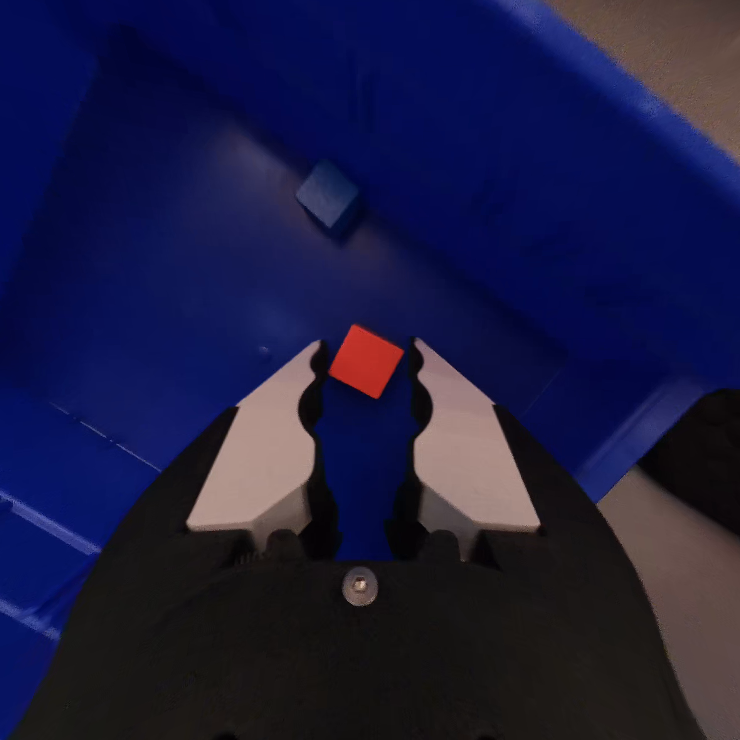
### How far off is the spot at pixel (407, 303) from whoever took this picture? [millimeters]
156 mm.

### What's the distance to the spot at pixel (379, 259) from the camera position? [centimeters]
15 cm.

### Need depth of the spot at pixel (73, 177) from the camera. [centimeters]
15 cm.

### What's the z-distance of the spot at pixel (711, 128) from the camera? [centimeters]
14 cm.

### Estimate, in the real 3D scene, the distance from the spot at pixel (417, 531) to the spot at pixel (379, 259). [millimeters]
150 mm.

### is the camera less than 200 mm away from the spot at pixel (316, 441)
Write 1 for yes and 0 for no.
1

